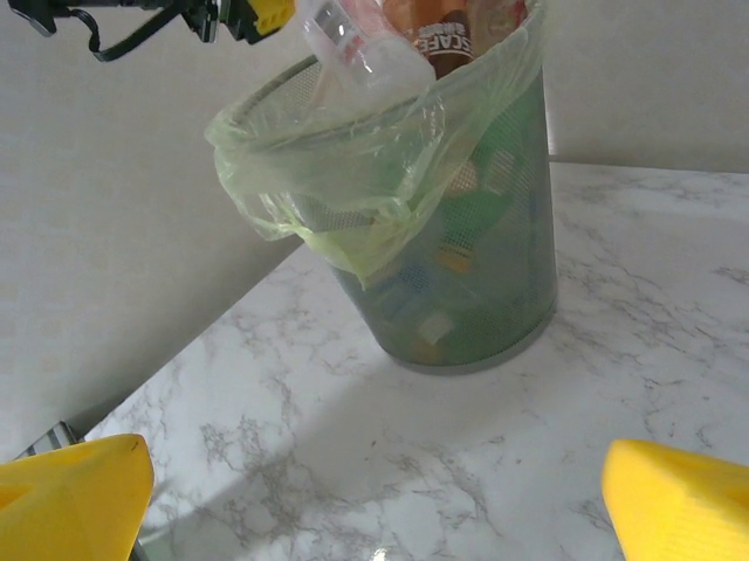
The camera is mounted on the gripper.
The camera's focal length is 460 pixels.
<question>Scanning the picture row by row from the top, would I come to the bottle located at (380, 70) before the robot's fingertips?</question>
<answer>yes</answer>
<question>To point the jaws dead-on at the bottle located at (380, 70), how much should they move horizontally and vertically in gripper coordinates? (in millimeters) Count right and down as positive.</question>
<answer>(1, -74)</answer>
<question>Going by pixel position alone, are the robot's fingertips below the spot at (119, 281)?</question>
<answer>yes</answer>
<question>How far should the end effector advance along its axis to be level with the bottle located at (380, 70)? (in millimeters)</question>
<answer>242</answer>
